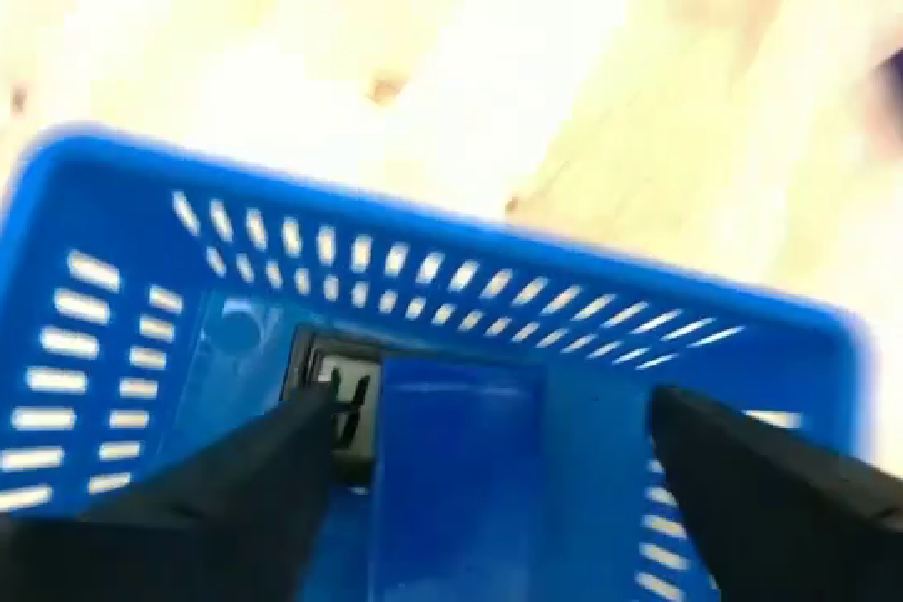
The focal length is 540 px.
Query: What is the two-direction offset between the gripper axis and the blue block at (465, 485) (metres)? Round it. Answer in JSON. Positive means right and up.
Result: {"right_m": 0.00, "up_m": -0.03}
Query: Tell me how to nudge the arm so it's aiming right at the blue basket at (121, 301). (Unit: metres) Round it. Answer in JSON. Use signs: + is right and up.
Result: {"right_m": -0.08, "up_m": 0.02}
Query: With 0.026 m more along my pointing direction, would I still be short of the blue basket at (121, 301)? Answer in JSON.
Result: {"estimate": false}
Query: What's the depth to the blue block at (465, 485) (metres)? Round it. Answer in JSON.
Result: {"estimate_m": 0.13}
